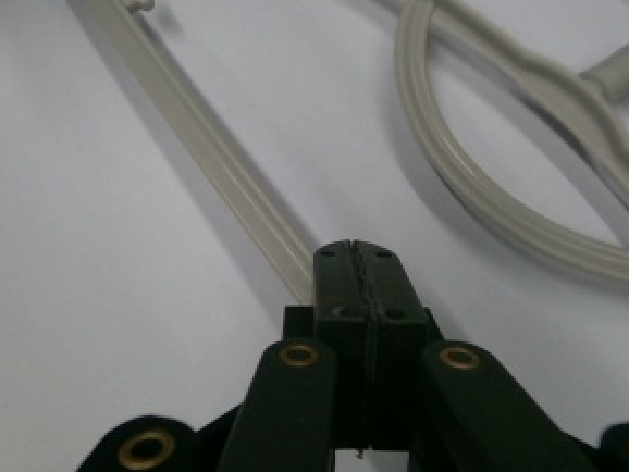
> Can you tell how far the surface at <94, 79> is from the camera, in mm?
~168 mm
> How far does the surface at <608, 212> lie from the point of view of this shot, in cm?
~13.8 cm
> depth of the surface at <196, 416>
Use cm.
~11.0 cm
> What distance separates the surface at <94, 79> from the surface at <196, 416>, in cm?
~12.5 cm
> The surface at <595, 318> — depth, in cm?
~12.0 cm
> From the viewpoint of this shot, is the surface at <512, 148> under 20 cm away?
yes
